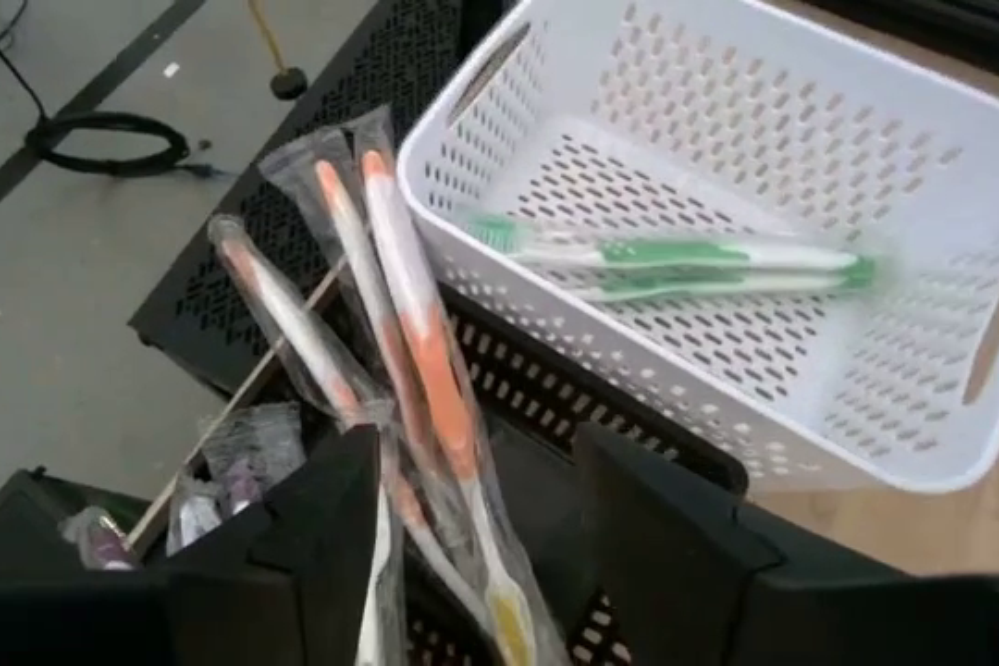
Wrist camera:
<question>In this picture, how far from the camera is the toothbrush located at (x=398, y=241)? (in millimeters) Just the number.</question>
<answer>197</answer>
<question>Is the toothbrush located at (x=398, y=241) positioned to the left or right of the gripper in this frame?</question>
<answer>left</answer>
